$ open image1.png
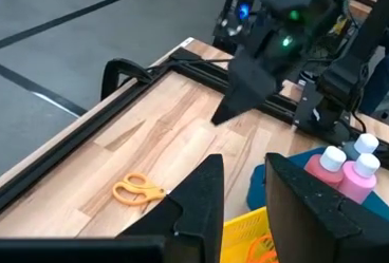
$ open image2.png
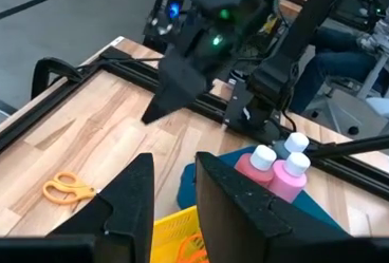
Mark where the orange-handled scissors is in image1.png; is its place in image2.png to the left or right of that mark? Left
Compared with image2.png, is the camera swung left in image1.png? Yes
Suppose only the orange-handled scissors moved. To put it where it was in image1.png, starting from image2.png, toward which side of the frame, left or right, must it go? Right
